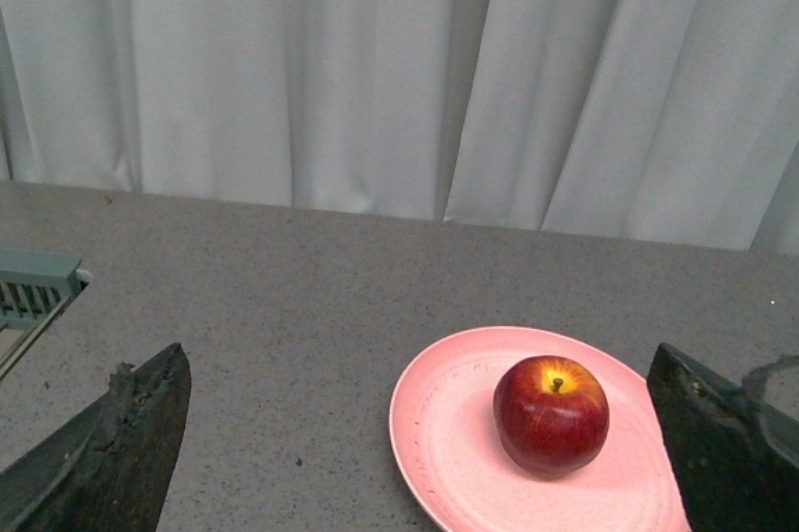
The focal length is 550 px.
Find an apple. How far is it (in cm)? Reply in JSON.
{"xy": [549, 401], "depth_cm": 36.9}
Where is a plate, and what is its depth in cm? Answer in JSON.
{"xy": [607, 525], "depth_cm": 37.1}
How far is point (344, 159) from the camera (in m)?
0.70
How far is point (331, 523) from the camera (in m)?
0.37
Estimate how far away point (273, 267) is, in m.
0.62
